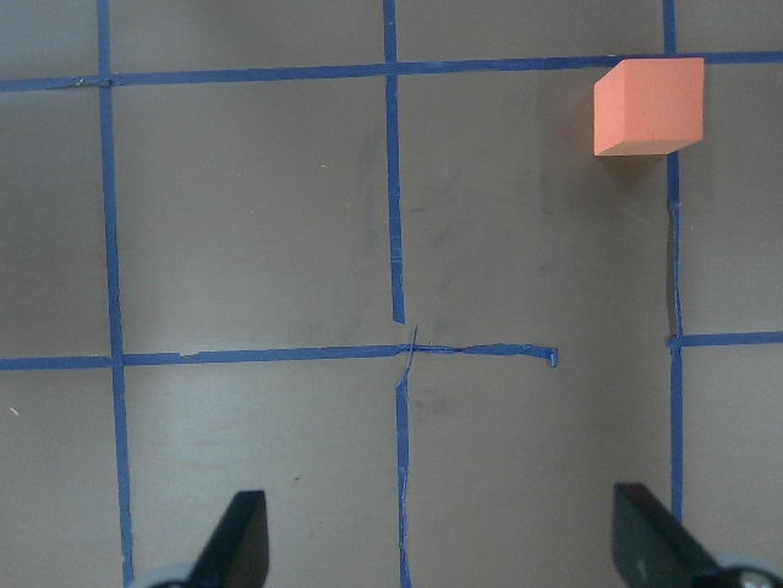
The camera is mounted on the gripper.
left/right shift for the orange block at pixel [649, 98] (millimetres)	176 right
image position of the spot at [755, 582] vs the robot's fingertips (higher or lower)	lower
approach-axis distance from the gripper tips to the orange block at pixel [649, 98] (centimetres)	28.5
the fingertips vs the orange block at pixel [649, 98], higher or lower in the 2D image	lower
